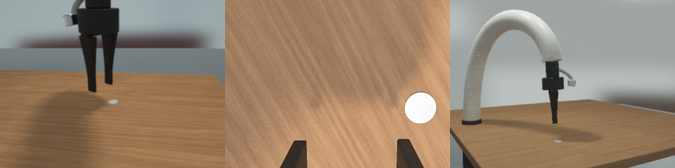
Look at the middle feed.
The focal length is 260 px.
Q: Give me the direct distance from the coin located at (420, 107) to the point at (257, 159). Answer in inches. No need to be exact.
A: about 5 in
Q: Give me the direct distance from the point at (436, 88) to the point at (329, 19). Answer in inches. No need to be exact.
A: about 4 in
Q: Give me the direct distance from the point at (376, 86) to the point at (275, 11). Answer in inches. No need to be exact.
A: about 4 in
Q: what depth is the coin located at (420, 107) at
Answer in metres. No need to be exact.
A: about 0.19 m
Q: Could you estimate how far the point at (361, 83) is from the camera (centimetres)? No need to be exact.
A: about 19 cm
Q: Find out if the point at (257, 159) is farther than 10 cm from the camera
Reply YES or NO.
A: YES
